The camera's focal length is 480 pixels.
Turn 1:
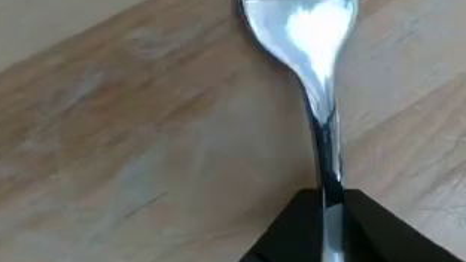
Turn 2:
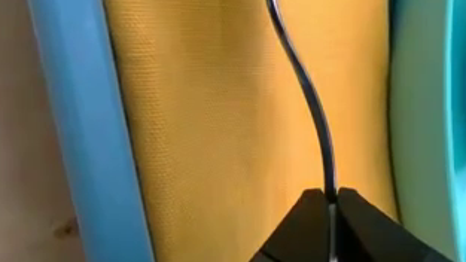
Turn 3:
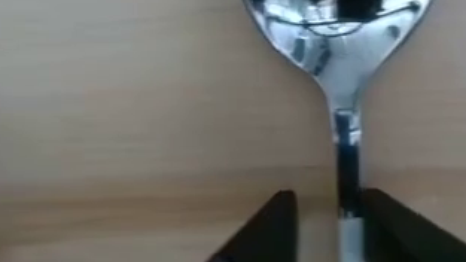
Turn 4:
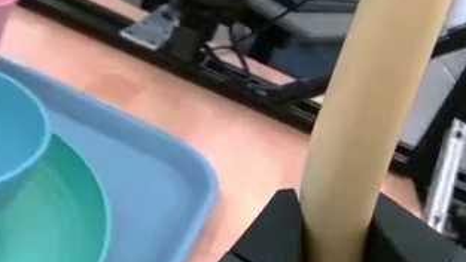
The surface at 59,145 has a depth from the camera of 38.5 cm.
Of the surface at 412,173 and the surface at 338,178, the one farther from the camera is the surface at 412,173.
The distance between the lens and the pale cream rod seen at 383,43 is 7.7 cm.
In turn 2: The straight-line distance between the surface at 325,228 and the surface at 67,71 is 5.0 cm.
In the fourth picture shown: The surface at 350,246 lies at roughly 8.7 cm from the camera.
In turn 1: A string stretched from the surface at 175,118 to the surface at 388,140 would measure 4.3 cm.
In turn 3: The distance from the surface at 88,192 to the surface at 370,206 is 6.0 cm.
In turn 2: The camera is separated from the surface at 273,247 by 7.6 cm.
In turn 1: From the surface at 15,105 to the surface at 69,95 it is 0.8 cm.
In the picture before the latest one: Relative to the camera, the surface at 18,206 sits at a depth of 11.0 cm.
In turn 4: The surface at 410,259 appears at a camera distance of 6.9 cm.
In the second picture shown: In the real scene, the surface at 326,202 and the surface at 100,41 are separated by 5.3 cm, point to point.
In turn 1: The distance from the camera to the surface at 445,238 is 10.7 cm.
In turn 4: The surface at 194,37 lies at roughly 63.3 cm from the camera.
